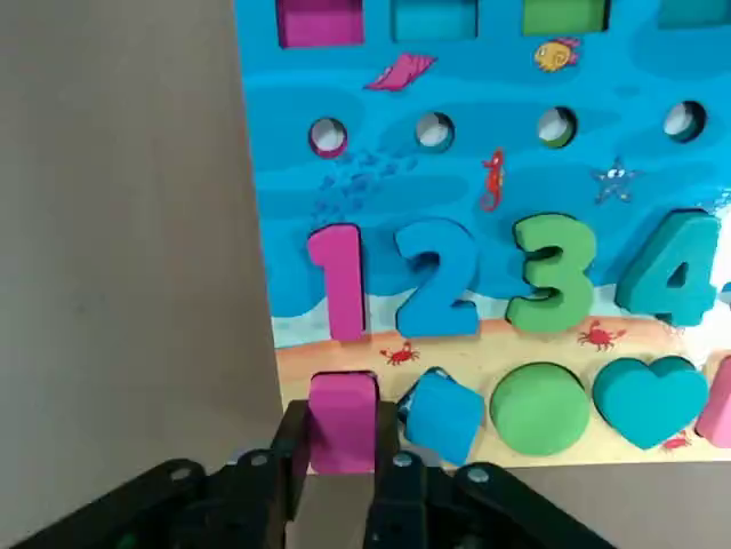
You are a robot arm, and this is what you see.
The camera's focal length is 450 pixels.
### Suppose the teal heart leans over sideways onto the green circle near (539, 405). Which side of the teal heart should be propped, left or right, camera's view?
Left

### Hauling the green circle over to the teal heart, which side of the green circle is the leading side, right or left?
Right

